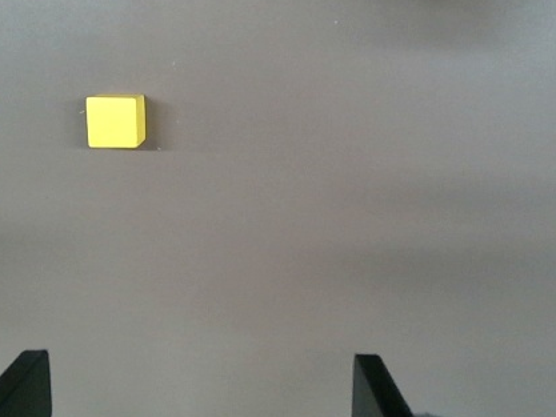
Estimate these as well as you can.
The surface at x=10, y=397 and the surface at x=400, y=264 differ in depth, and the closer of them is the surface at x=10, y=397.
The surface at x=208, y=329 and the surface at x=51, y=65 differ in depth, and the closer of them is the surface at x=51, y=65.
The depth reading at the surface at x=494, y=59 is 55.2cm.
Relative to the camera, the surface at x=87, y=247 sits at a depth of 58.2cm.
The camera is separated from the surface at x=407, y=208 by 59.4cm.
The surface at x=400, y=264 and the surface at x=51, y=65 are 44.7cm apart.
